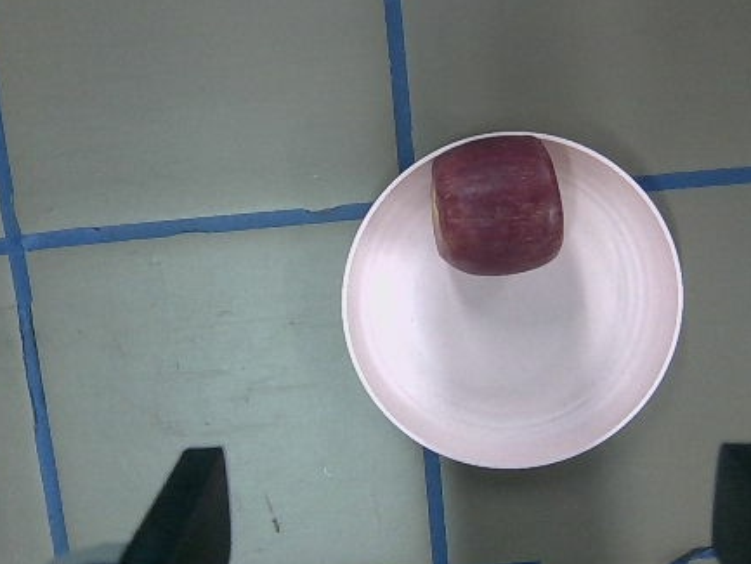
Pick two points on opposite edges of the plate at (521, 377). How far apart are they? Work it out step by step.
Actual span ~ 19.8 cm
Edges: (342, 300), (682, 300)
Span in the image = 682 - 342 = 340 px
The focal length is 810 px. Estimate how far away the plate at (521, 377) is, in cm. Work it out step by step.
Distance = focal length * actual span / span in the image = 810 * 19.8 / 340 = 47.2 cm
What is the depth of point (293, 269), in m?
0.493
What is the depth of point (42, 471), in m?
0.509
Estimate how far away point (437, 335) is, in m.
0.496
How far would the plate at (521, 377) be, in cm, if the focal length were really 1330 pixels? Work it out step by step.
Distance = focal length * actual span / span in the image = 1330 * 19.8 / 340 = 77.5 cm
